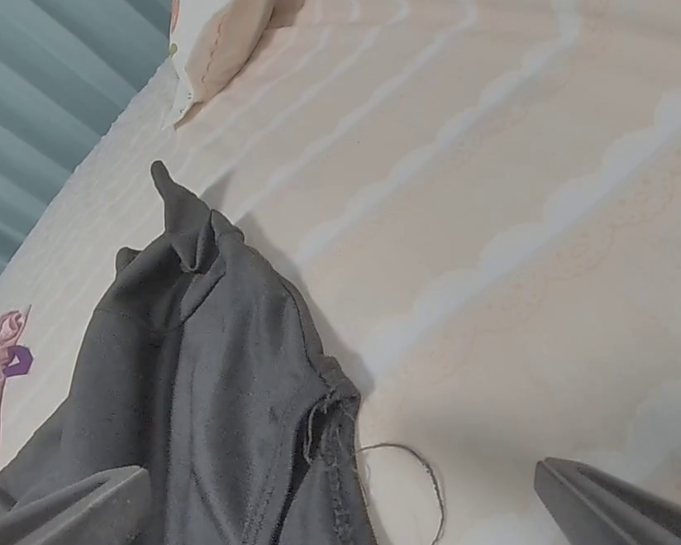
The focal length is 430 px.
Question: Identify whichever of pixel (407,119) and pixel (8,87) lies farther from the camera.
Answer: Pixel (8,87).

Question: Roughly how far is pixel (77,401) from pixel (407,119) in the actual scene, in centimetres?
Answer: 23.7 cm.

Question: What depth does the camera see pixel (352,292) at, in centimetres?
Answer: 18.0 cm.

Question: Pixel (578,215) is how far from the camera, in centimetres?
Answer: 13.6 cm.

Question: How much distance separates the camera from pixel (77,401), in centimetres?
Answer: 20.7 cm.

